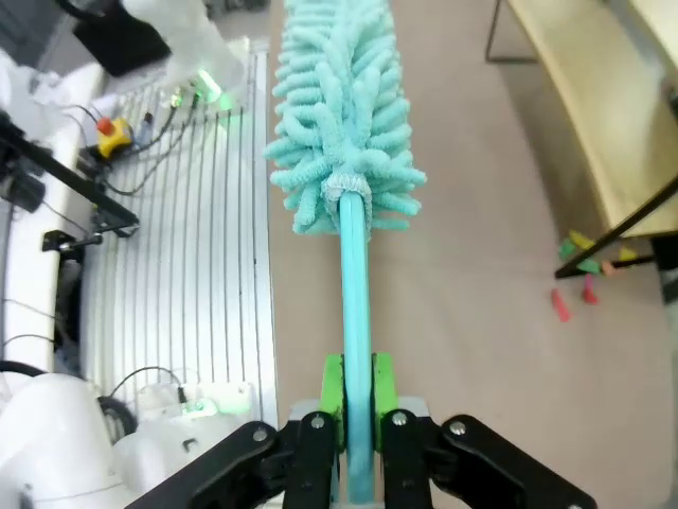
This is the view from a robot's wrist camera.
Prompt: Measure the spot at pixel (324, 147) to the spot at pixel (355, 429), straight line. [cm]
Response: 10.8 cm

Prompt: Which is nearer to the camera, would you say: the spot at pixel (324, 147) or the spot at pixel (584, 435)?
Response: the spot at pixel (324, 147)

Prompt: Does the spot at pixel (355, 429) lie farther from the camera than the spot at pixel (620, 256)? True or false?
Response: false

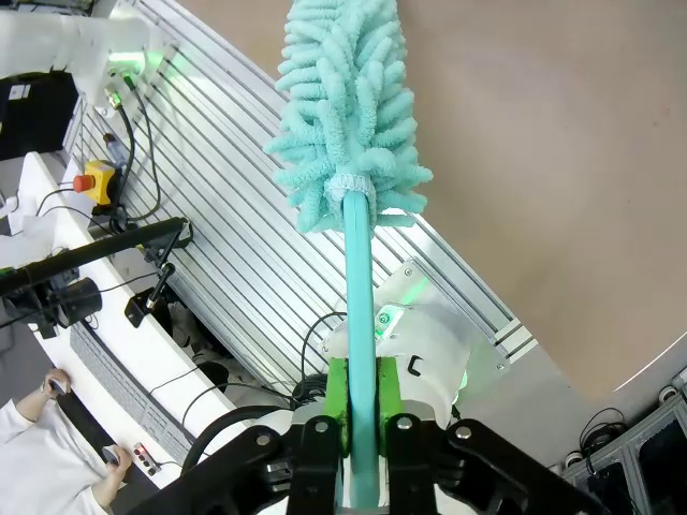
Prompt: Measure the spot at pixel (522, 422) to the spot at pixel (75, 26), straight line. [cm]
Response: 177.7 cm

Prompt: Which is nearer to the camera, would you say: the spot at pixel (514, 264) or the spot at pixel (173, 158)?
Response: the spot at pixel (514, 264)

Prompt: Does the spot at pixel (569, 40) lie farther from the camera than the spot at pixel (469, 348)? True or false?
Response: false

